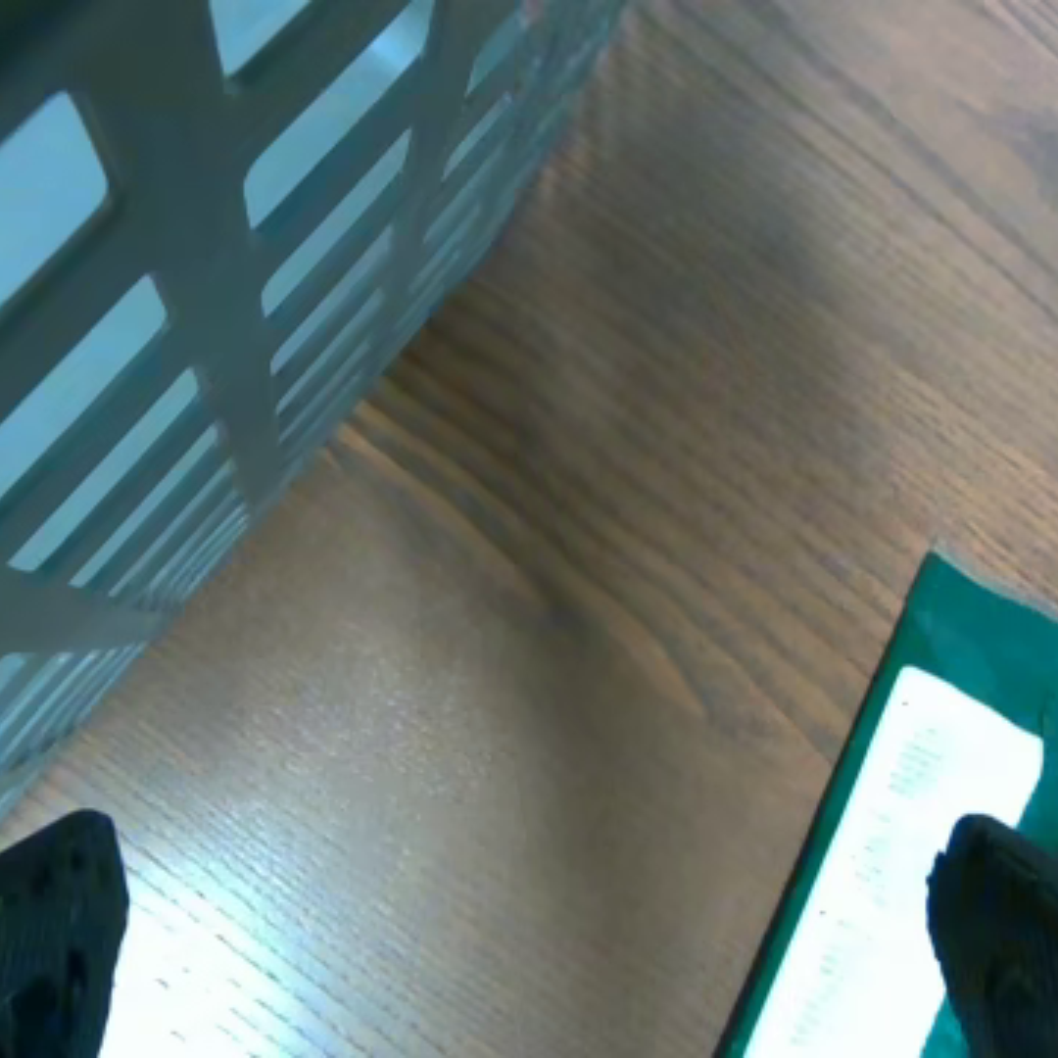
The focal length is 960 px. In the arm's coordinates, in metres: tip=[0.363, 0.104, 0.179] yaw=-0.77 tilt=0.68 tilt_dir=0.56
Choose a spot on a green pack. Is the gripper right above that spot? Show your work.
Green pack: at (1021, 730)
Going straight down, the gripper lands at: (393, 775)
Gap right in the image: about 0.198 m
Gap up in the image: about 0.014 m
Image right, in the arm's axes = (cos(yaw), sin(yaw)) = (cos(-0.77), sin(-0.77)) = (0.718, -0.696)
Image up, in the arm's axes = (-sin(yaw), cos(yaw)) = (0.696, 0.718)
Move = gap right * image right + gap up * image up = 0.198 * (0.718, -0.696) + 0.014 * (0.696, 0.718) = (0.152, -0.128) m
Goal = tip + move = (0.363, 0.104) + (0.152, -0.128) = (0.515, -0.024) m
Distance to move = sqrt(0.152^2 + (-0.128)^2) = 0.199 m
Lined up (within 0.02 m)? 0.199 >= 0.02, so no
